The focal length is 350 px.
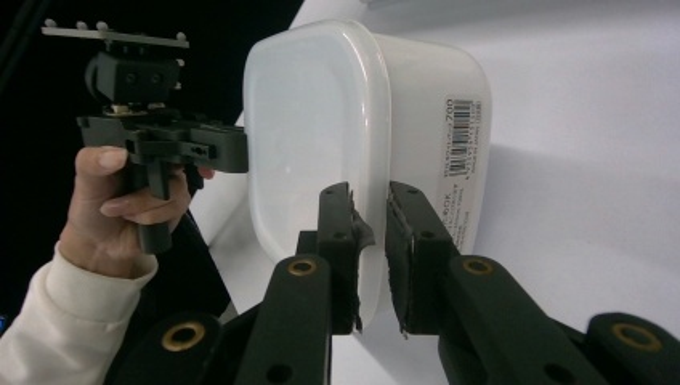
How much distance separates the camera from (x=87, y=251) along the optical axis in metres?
0.28

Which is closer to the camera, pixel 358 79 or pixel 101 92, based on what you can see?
pixel 358 79

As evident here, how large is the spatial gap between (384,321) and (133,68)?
0.756ft

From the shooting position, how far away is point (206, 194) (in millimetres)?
468

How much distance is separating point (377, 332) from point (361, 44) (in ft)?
0.47

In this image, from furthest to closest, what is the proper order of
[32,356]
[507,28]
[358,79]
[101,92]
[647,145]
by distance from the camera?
[32,356]
[101,92]
[507,28]
[647,145]
[358,79]

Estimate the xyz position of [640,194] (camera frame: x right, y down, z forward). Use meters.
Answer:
(0.108, 0.001, 0.123)

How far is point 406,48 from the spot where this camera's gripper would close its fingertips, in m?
0.06

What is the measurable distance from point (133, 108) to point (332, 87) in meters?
0.19

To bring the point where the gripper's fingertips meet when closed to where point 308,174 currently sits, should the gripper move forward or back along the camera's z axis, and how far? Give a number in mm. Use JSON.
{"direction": "forward", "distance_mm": 54}

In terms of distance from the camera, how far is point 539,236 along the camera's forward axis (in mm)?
143

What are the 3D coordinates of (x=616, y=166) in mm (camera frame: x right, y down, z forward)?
(106, -10, 132)

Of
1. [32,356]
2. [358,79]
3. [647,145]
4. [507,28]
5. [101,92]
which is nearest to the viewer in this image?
[358,79]

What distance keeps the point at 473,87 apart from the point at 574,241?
71 mm

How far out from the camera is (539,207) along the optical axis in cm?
14.8

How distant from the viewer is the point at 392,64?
0.374 feet

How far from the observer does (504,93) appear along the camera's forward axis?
0.18 m

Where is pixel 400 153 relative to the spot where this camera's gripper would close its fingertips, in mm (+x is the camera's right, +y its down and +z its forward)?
(12, -20, 5)

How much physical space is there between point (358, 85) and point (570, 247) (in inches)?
4.03

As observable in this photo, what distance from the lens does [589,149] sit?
0.14m

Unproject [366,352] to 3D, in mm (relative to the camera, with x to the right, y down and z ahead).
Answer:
(14, 85, 184)

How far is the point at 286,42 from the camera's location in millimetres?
167

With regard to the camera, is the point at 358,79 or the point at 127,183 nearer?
the point at 358,79

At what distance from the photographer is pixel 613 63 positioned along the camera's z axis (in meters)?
0.15

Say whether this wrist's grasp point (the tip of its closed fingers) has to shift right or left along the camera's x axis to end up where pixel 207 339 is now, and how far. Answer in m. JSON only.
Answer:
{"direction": "left", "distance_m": 0.029}

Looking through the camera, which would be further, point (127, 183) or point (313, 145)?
point (127, 183)

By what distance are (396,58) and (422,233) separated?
0.07 meters
